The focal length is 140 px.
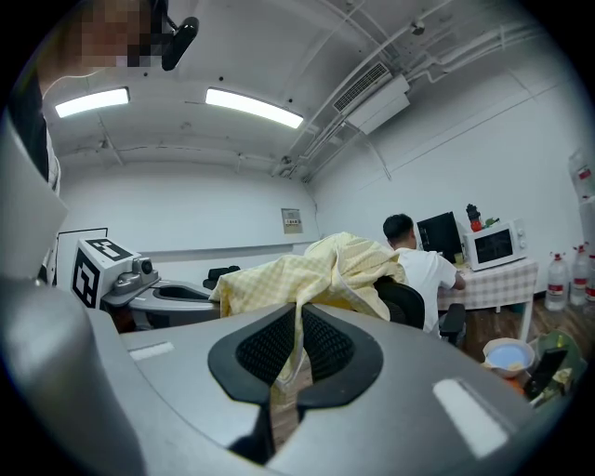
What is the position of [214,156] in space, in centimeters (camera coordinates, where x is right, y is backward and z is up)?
(-156.8, -218.5, 143.3)

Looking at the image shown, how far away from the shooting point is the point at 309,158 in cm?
273.1

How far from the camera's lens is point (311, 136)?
2359 millimetres

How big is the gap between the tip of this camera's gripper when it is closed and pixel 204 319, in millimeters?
90

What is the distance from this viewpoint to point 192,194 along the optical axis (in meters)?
2.028

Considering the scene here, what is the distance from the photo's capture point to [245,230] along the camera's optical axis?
7.904 ft

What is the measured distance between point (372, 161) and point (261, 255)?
2.552m

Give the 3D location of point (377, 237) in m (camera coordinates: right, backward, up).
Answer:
(1.270, -2.111, -0.054)

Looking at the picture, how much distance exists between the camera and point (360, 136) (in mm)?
2140

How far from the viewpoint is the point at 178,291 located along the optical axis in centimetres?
14.2

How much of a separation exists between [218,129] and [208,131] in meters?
0.181

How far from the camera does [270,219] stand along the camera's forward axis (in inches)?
106.70

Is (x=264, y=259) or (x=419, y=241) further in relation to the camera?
(x=264, y=259)

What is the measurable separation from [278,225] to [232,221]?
87.1cm

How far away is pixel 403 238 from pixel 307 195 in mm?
2873

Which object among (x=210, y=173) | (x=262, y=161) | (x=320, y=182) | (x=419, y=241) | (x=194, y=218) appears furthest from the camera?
(x=320, y=182)

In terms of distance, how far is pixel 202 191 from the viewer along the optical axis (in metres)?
2.126

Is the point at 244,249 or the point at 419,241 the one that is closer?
the point at 419,241

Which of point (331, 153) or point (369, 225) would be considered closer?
point (369, 225)

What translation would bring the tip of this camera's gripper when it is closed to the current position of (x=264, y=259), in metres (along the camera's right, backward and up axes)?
(-0.629, -2.410, -0.416)

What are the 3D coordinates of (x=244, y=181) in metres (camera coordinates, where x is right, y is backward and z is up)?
(-1.096, -2.606, 1.043)

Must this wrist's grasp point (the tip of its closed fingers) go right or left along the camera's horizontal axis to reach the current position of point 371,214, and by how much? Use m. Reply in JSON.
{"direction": "right", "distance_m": 1.211}

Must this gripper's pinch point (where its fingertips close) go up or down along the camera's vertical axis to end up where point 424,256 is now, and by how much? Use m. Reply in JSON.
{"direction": "down", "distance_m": 0.051}

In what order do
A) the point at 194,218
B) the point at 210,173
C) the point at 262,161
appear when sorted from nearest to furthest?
the point at 194,218
the point at 210,173
the point at 262,161

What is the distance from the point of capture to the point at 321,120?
211.0 centimetres

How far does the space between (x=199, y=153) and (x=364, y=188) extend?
3005mm

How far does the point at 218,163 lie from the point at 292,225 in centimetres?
195.0
